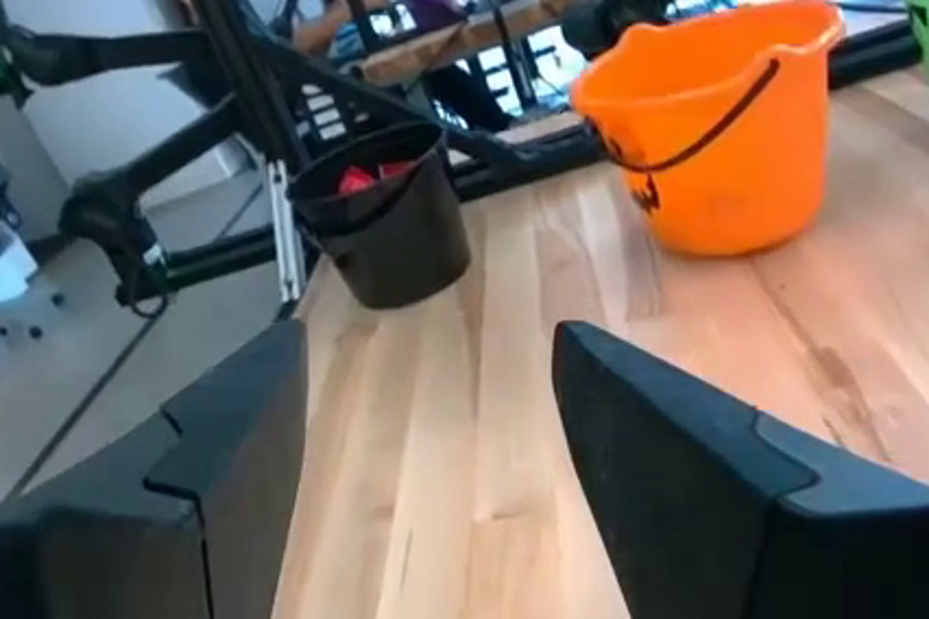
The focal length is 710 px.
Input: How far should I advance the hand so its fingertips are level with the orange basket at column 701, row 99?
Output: Approx. 307 mm.
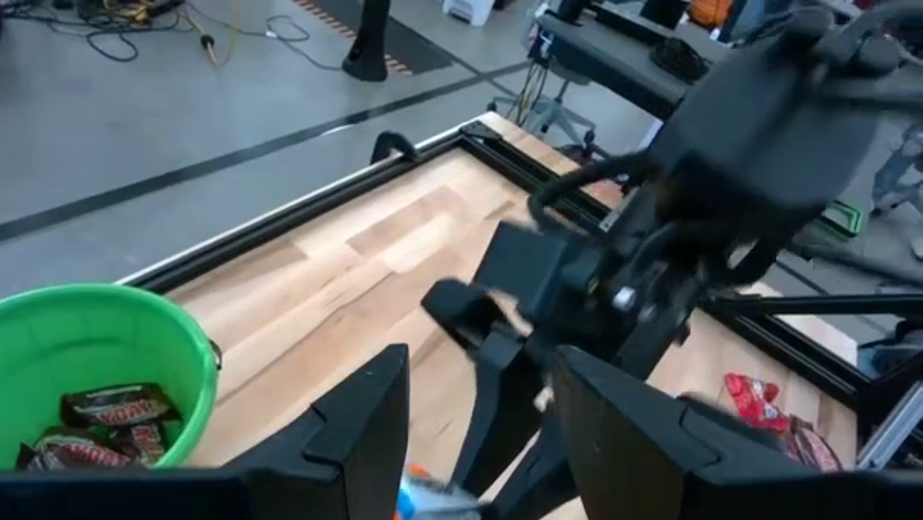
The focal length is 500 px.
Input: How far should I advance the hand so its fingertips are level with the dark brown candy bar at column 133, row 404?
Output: Approx. 230 mm.
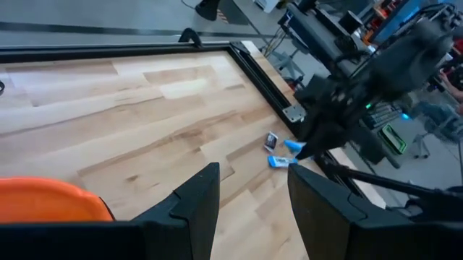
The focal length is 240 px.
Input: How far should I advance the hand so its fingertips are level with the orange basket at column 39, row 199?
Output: Approx. 86 mm.
